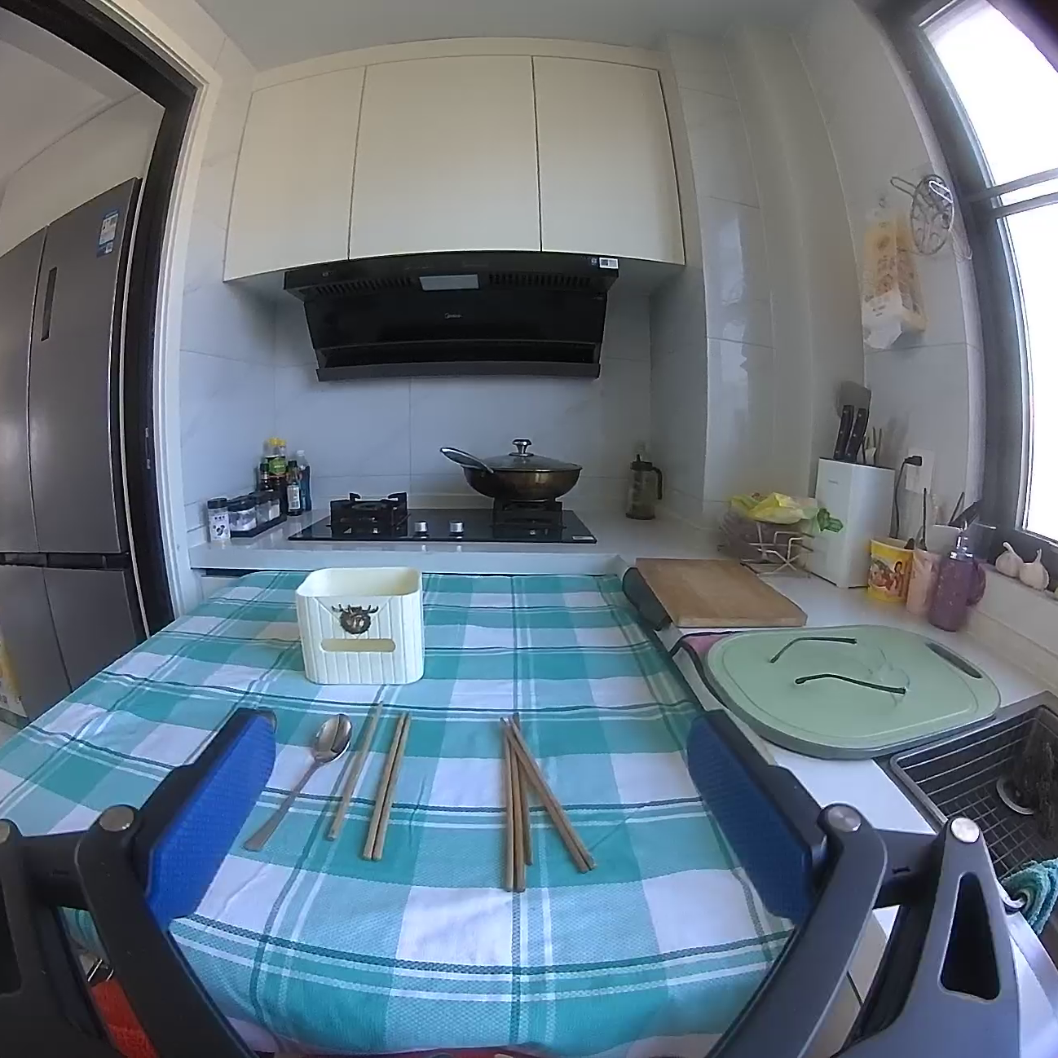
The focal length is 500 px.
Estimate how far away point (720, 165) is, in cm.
85.3
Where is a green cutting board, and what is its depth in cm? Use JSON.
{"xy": [802, 720], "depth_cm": 38.0}
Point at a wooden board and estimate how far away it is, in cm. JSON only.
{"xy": [702, 592], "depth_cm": 72.9}
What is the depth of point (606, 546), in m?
1.105
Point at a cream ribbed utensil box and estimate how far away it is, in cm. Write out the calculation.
Pixel: (358, 618)
Edge pixels: (299, 627), (422, 625)
Size in the image = sqrt((422 - 299)^2 + (627 - 625)^2) = 123 px
Actual size: about 15.7 cm
Depth = focal length * actual size / size in the image = 500 * 15.7 / 123 = 63.8 cm
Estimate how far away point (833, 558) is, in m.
0.810
